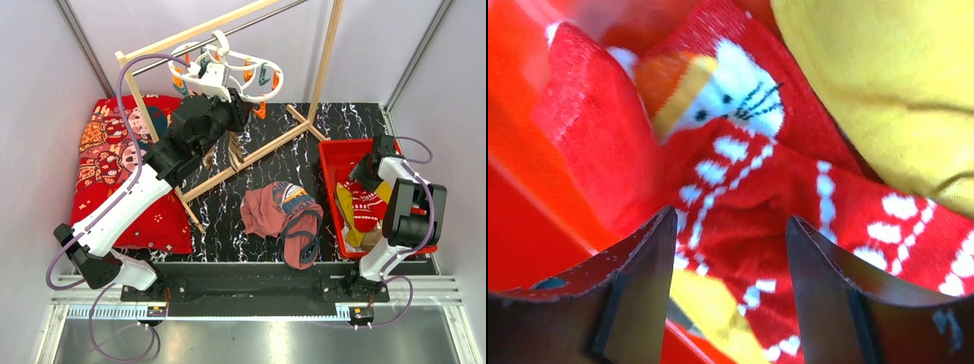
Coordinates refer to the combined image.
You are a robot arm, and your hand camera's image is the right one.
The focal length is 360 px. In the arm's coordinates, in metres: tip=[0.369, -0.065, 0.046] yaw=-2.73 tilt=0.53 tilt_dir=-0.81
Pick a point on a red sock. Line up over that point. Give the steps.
Red sock: pixel (741, 184)
Going straight down, the gripper lands at: (732, 222)
Error right in the image: about 0.003 m
Error up in the image: about 0.015 m
Image right, in the arm's axes = (cos(yaw), sin(yaw)) = (cos(-2.73), sin(-2.73)) = (-0.916, -0.400)
Image up, in the arm's axes = (-sin(yaw), cos(yaw)) = (0.400, -0.916)
Move = error right * image right + error up * image up = 0.003 * (-0.916, -0.400) + 0.015 * (0.400, -0.916) = (0.003, -0.015) m
Goal = tip + move = (0.369, -0.065) + (0.003, -0.015) = (0.372, -0.080) m
Length of the move = sqrt(0.003^2 + (-0.015)^2) = 0.015 m
Already lined up (within 0.02 m)? 0.015 < 0.02, so yes
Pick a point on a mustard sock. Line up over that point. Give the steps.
Mustard sock: pixel (876, 75)
Going straight down, the gripper lands at: (732, 222)
Error right in the image: about 0.055 m
Error up in the image: about 0.059 m
Image right, in the arm's axes = (cos(yaw), sin(yaw)) = (cos(-2.73), sin(-2.73)) = (-0.916, -0.400)
Image up, in the arm's axes = (-sin(yaw), cos(yaw)) = (0.400, -0.916)
Move = error right * image right + error up * image up = 0.055 * (-0.916, -0.400) + 0.059 * (0.400, -0.916) = (-0.027, -0.076) m
Goal = tip + move = (0.369, -0.065) + (-0.027, -0.076) = (0.342, -0.141) m
Length of the move = sqrt((-0.027)^2 + (-0.076)^2) = 0.081 m
Already lined up (within 0.02 m)? 0.081 >= 0.02, so no
